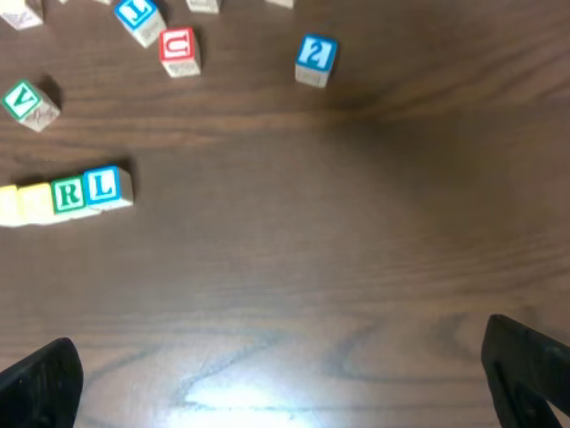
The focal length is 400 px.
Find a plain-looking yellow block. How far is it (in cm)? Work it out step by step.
Location: (3, 211)
Edges: (0, 187), (7, 225)
Apparent span = √((7 - 0)² + (225 - 187)²) = 39 px
True span ≈ 3.5 cm
Distance = focal length · true span / apparent span = 400 · 3.5 / 39 = 35.9 cm
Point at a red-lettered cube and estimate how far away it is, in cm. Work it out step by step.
Location: (179, 49)
Edges: (159, 54), (198, 51)
Apparent span = √((198 - 159)² + (54 - 51)²) = 39 px
True span ≈ 3.5 cm
Distance = focal length · true span / apparent span = 400 · 3.5 / 39 = 35.9 cm
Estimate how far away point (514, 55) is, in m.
0.364
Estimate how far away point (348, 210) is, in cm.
35.4
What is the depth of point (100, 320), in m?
0.355
